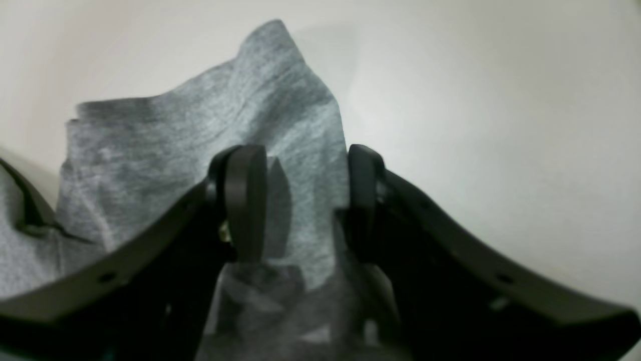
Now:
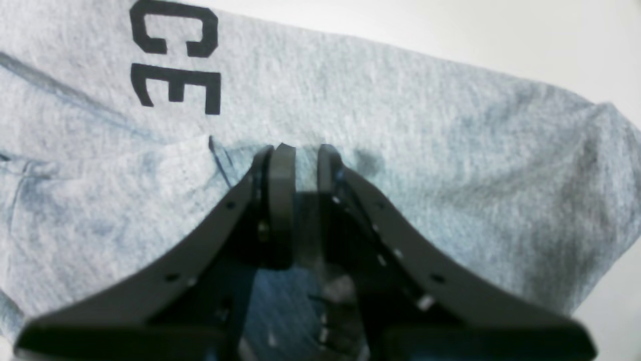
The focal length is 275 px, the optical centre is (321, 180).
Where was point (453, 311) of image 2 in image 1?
on the gripper
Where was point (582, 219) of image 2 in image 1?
out of view
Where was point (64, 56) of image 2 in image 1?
out of view
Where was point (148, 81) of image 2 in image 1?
out of view
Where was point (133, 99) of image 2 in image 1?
out of view
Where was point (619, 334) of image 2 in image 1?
out of view
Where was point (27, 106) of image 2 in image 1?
out of view
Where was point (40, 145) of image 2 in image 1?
out of view
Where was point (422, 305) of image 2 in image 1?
on the gripper
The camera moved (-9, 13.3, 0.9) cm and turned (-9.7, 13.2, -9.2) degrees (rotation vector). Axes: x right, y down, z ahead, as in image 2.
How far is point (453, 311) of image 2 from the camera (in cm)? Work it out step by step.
In image 1: it moves with the camera, so can't triangulate
Estimated depth ≈ 4.8 cm
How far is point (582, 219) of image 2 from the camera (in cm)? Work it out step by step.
In image 1: out of view, so can't triangulate
Estimated depth ≈ 11.7 cm
